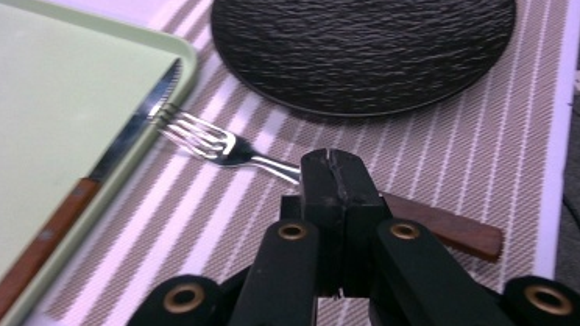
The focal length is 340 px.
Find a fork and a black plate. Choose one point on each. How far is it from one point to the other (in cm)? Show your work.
Fork: at (201, 138), depth ≈ 22.1 cm
Black plate: at (353, 44), depth ≈ 23.6 cm
Gap in the image plane ≈ 12.1 cm
Depth gap = 23.6 - 22.1 = 1.5 cm
Straight-line distance = √(gap in the image plane² + depth gap²) = √(12.1² + 1.5²) = 12.2 cm
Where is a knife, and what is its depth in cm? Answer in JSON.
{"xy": [2, 298], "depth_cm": 16.8}
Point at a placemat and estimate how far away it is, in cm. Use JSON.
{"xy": [459, 155], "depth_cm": 19.7}
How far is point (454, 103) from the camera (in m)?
0.21
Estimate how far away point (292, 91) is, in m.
0.21
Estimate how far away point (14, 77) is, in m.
0.27
